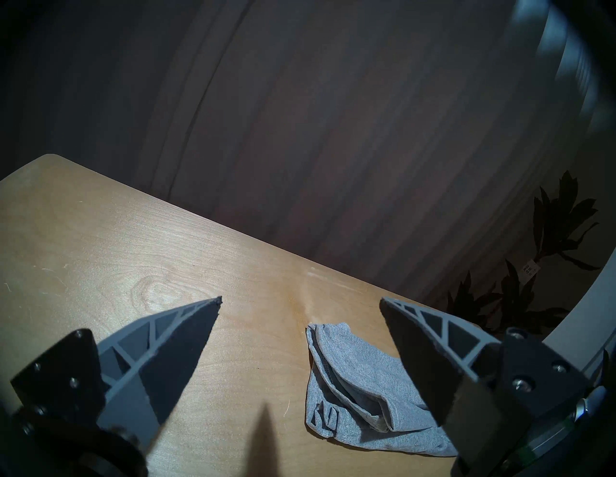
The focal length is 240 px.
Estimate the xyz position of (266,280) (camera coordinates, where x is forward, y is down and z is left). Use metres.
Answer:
(0.347, 0.065, 0.057)

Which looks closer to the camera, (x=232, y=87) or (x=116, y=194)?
(x=116, y=194)

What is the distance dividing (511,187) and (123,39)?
70.46 inches

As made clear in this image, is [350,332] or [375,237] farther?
[375,237]

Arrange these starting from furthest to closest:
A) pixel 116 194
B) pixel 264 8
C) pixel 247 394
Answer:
pixel 264 8 > pixel 116 194 > pixel 247 394

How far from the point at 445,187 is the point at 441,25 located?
2.181 feet

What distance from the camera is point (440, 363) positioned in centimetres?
6.8

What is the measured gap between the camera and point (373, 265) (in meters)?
1.211

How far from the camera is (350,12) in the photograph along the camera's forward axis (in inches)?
25.24

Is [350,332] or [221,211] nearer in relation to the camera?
[350,332]

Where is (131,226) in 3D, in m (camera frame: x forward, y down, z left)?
(0.283, -0.014, 0.227)

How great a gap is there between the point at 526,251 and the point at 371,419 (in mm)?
1465

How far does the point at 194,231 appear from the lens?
0.350 m

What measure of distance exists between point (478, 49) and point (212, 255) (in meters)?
1.186

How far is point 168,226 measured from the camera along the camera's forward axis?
32.4cm

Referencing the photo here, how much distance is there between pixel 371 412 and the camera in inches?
8.24

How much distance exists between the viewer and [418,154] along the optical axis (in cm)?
92.3

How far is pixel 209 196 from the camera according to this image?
35.97 inches

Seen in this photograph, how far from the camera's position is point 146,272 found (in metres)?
0.246

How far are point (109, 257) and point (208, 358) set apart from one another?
6.10 inches

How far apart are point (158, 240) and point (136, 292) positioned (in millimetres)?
91

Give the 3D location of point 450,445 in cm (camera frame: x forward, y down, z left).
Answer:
(23.9, 27.3, -19.0)

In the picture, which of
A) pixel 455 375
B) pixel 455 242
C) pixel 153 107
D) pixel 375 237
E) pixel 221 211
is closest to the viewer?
pixel 455 375
